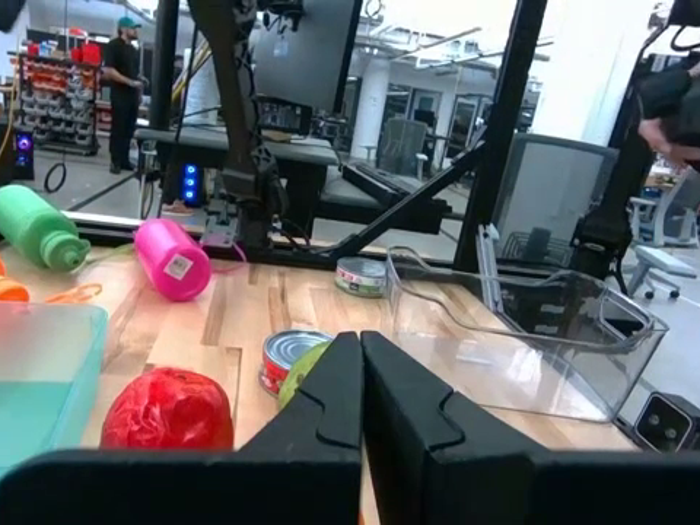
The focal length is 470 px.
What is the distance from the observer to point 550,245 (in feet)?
6.868

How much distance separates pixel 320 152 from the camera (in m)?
1.135

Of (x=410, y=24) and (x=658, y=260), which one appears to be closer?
(x=658, y=260)

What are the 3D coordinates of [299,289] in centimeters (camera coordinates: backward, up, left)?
(-67.5, -3.9, 7.3)

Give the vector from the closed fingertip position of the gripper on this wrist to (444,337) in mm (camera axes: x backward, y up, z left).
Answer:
(-330, -49, -83)

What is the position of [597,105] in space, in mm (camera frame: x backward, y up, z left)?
(-4004, 1284, -2017)

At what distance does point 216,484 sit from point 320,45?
114.5 cm

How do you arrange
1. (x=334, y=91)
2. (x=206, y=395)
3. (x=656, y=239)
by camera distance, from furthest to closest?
(x=656, y=239) → (x=334, y=91) → (x=206, y=395)

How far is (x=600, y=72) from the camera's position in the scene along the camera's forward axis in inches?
155.87

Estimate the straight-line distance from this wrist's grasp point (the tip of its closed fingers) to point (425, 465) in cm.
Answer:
4.9

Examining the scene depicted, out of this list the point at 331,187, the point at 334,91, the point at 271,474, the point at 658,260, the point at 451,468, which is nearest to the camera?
the point at 271,474

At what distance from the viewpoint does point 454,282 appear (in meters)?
0.768

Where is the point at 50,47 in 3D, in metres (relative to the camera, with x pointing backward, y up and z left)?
(-3.937, 1.881, 2.620)

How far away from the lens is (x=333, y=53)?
1023 millimetres

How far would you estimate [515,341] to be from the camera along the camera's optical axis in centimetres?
43.8

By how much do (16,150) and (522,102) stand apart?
4209 mm

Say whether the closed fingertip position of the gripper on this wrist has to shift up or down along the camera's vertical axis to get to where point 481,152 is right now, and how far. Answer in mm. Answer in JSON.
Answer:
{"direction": "up", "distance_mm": 195}

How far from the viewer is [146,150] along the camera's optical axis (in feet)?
3.506

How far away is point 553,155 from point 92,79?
3.873m

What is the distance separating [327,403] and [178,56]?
47.67 inches

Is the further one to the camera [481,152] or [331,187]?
[331,187]

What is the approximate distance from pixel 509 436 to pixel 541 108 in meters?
4.764

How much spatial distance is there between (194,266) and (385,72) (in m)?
4.294

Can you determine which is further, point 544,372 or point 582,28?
point 582,28

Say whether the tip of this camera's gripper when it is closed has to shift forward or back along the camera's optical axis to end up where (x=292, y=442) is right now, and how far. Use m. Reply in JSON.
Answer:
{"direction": "back", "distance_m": 0.051}

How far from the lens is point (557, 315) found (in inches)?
25.00

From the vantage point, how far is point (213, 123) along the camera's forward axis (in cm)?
130.7
